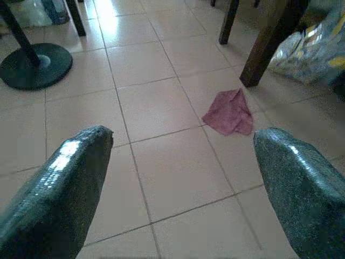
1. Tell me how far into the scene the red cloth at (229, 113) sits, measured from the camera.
Approx. 914 mm
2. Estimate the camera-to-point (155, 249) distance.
Approx. 627 mm
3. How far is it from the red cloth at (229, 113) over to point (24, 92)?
Approx. 870 mm
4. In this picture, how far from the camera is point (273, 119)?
Approx. 913 mm
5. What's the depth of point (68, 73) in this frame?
Approx. 986 mm
